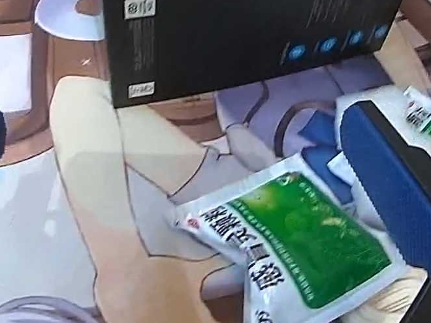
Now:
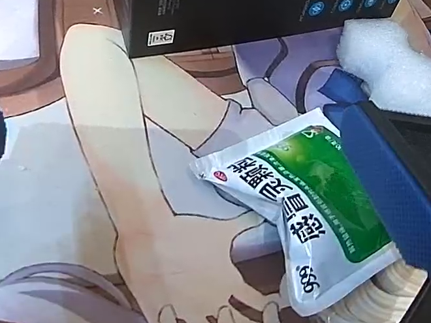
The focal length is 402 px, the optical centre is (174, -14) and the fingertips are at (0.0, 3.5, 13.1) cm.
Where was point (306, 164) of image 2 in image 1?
[276, 211]
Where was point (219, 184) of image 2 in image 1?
[191, 231]
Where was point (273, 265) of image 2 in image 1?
[238, 305]
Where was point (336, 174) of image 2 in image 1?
[305, 221]
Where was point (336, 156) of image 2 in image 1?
[307, 203]
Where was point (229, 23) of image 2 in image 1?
[207, 72]
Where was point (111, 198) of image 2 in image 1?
[92, 240]
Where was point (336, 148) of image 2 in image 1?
[309, 194]
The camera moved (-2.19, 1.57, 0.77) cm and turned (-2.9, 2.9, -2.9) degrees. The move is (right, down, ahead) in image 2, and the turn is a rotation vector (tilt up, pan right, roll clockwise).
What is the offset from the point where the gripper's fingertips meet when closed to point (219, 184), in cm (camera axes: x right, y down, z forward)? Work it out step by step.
In image 1: (191, 231)
Lens distortion: large, but it mostly cancels out here
With the camera's turn undone = (191, 231) rotated by (2.9, -2.9, 2.9) degrees = (159, 204)
Parallax in x = 159 - 219 = -60 px
Pixels from centre = 159 - 174 = -15 px
Depth = (focal length · move right - pixels from centre · move ahead) / parallax = (402 · (-2.19) - (-15) · 0.77) / (-60) = (-880.38 - (-11.55)) / (-60) = -868.83 / (-60) = 14.5 cm
Right of the camera ≈ 1.8 cm
Down from the camera ≈ 7.8 cm
From the fingertips = (right, down, depth) - fingertips = (1.8, 7.8, 14.5) - (0.0, 3.5, 13.1) = (1.8, 4.3, 1.4) cm
Would the fingertips close on that exact spot? no
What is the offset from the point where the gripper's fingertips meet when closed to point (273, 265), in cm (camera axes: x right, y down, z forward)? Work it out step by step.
In image 1: (238, 305)
Lens distortion: too large to triangulate
Depth by eye ≈ 11.5 cm
Right of the camera ≈ 3.5 cm
Down from the camera ≈ 10.0 cm
From the fingertips = (right, down, depth) - fingertips = (3.5, 10.0, 11.5) - (0.0, 3.5, 13.1) = (3.5, 6.5, -1.6) cm
Would the fingertips close on that exact spot? no
